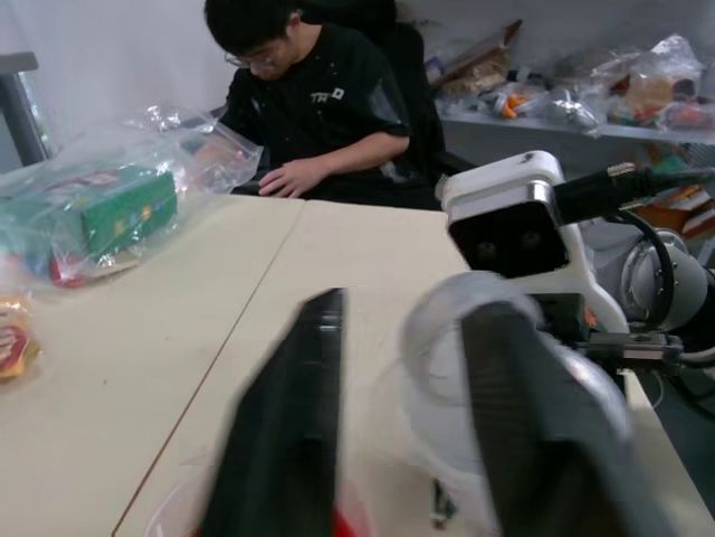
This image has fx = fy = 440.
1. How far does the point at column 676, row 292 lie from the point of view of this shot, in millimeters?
270 mm
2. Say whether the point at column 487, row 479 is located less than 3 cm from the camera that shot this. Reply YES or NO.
NO
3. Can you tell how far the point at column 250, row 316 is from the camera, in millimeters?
450 mm
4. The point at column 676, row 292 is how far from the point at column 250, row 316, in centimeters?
35.7 cm
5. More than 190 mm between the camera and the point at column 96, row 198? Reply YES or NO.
YES
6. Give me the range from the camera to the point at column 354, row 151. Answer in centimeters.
104.5 cm
